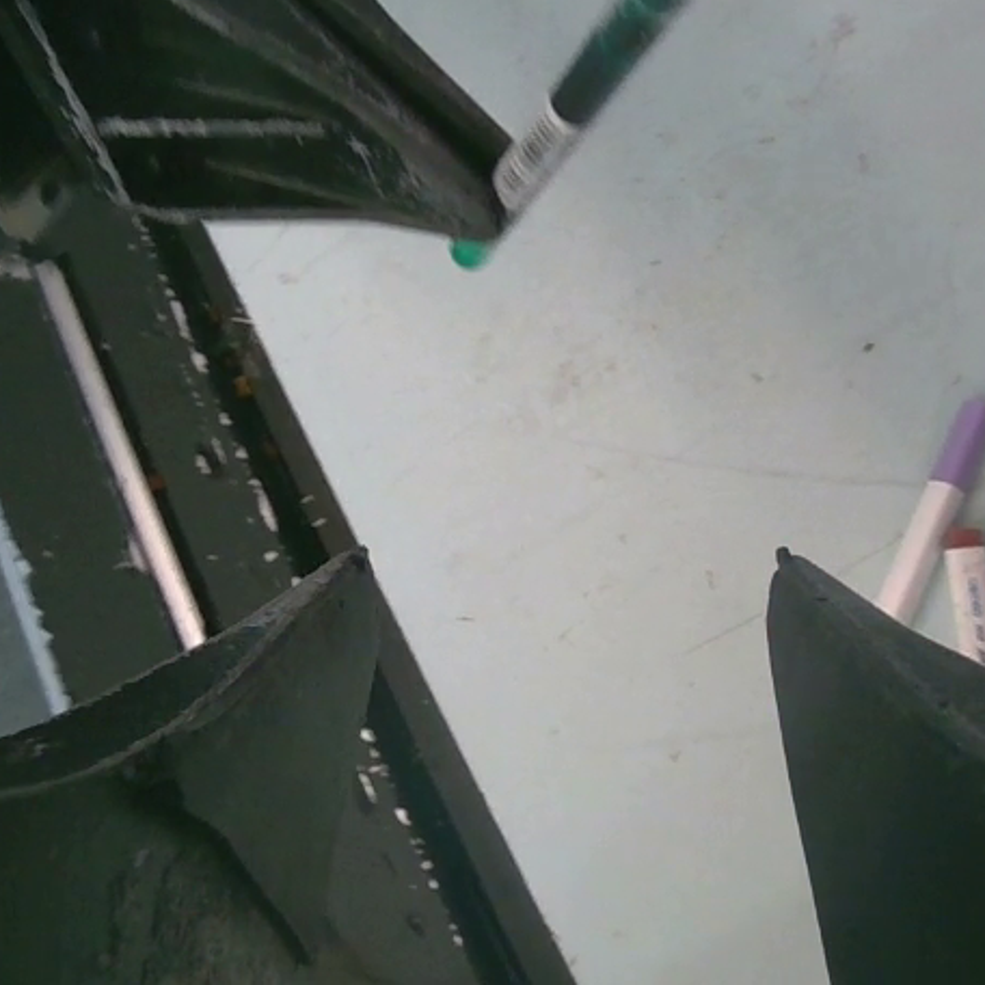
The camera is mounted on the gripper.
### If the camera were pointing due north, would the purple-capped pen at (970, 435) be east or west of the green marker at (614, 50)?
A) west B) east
B

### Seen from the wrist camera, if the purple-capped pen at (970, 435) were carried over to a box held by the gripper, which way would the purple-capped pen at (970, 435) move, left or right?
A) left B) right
A

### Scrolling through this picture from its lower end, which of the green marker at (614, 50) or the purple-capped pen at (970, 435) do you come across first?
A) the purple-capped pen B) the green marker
A

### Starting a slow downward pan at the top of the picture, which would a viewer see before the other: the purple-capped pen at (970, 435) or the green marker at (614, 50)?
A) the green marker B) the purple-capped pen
A

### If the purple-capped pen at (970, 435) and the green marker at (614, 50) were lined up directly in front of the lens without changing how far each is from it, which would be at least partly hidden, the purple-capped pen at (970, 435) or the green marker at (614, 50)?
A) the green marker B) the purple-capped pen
B

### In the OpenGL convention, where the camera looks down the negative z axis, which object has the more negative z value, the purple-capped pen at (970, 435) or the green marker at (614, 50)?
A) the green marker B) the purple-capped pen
B

